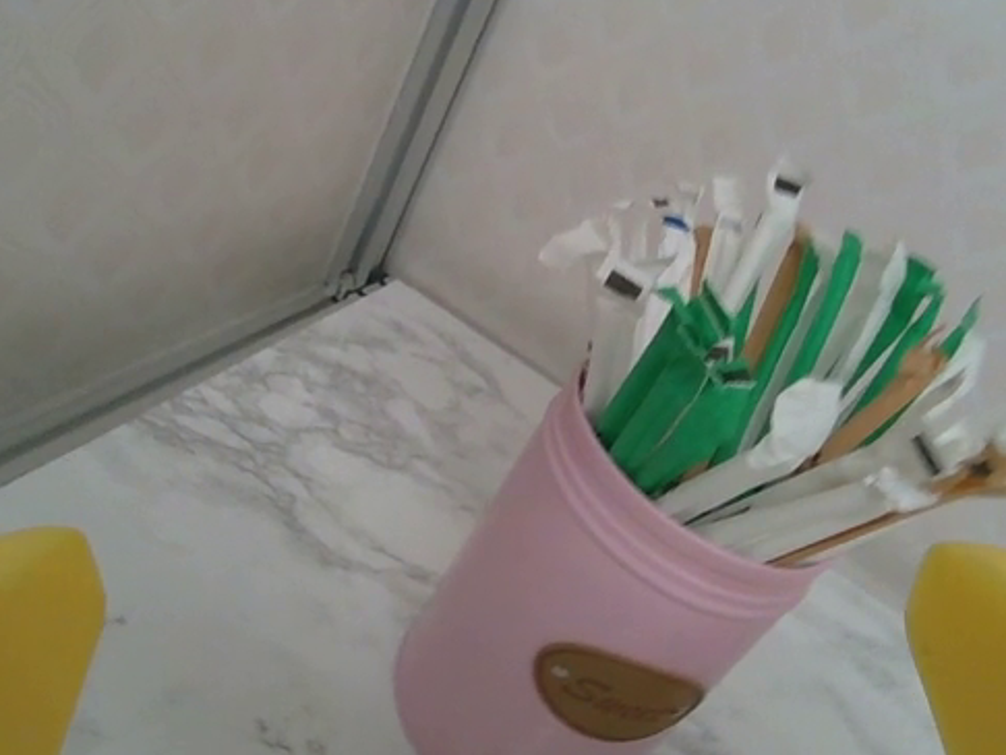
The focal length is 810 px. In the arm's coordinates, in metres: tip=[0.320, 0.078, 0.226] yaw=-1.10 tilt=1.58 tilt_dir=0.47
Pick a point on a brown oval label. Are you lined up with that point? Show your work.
Brown oval label: pixel (619, 689)
Where the gripper would land, going straight down: below the picture
Gap right in the picture: about 0.096 m
Gap up in the picture: about 0.098 m
Picture right, in the arm's axes = (cos(yaw), sin(yaw)) = (cos(-1.10), sin(-1.10)) = (0.454, -0.891)
Picture up, in the arm's axes = (-sin(yaw), cos(yaw)) = (0.891, 0.454)
Move = gap right * picture right + gap up * picture up = 0.096 * (0.454, -0.891) + 0.098 * (0.891, 0.454) = (0.131, -0.041) m
Goal = tip + move = (0.320, 0.078) + (0.131, -0.041) = (0.451, 0.037) m
Length of the move = sqrt(0.131^2 + (-0.041)^2) = 0.137 m
Lined up (within 0.02 m)? 0.137 >= 0.02, so no
